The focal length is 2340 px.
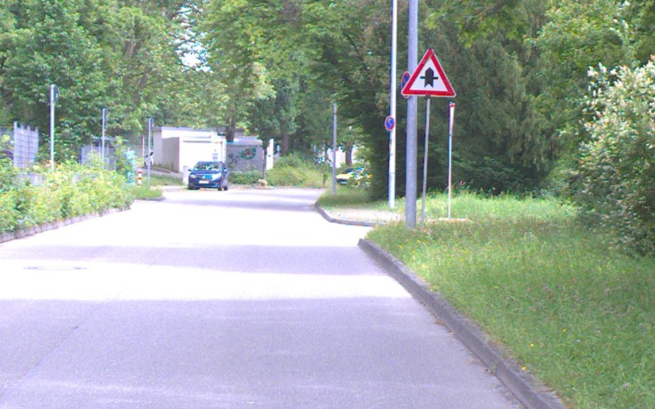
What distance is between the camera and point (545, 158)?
69418mm

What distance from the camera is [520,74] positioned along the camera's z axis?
68.6 m

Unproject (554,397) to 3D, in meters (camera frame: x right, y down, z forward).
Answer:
(1.25, 1.06, 12.92)

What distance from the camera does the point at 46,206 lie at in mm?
37812

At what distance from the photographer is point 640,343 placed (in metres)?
13.9

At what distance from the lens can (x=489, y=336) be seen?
56.9ft

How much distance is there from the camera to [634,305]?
17.1 meters

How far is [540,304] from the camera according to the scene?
17.6 metres

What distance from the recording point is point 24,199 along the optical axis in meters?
36.3

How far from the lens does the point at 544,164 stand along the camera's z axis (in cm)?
6993

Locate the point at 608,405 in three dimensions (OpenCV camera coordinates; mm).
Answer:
(1407, 1000, 11712)

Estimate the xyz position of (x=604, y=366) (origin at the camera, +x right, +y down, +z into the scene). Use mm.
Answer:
(1546, 898, 13084)
